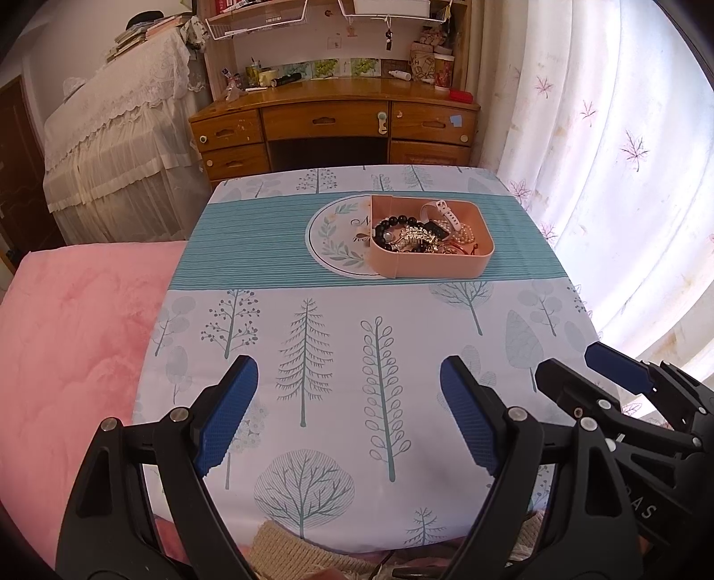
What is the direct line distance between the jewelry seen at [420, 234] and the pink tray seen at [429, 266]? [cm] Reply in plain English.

The distance separating the jewelry seen at [420, 234] and the pink tray seen at [429, 266] is roughly 6.4 cm.

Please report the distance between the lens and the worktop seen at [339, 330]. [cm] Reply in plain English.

Along the camera's viewing axis, the worktop seen at [339, 330] is 32.5 cm out.

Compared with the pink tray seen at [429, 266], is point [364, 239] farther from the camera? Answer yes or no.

yes

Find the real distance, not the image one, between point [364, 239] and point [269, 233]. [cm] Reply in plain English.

Point [364, 239] and point [269, 233] are 16.0 cm apart.

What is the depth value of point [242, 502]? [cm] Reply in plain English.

The picture puts point [242, 502] at a depth of 19.5 cm.

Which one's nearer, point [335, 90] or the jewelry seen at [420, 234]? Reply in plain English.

Between point [335, 90] and the jewelry seen at [420, 234], the lens is nearest to the jewelry seen at [420, 234].

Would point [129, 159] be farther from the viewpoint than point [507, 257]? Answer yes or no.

yes

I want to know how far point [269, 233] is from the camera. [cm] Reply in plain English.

Point [269, 233] lies at roughly 44.5 cm from the camera.

